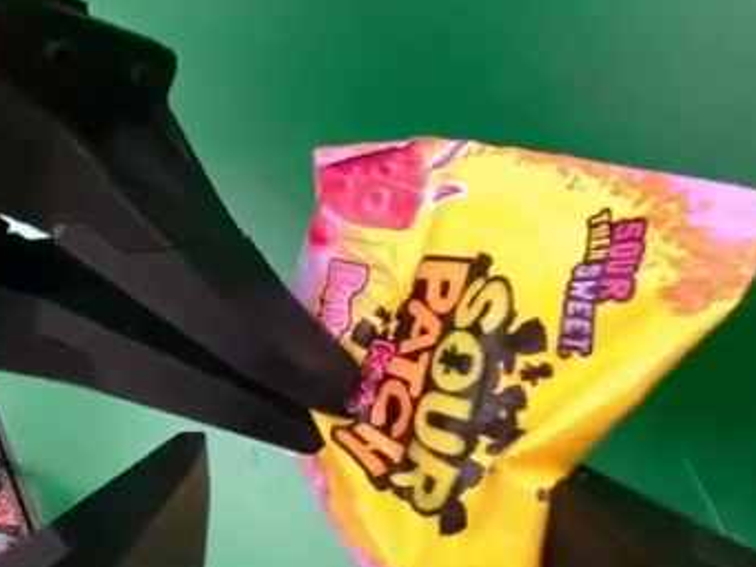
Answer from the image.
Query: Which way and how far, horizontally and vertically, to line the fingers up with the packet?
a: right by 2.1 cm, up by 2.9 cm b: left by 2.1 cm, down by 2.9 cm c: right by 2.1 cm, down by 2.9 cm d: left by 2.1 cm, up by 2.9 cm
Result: a
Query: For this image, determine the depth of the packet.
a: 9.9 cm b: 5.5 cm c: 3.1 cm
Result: a
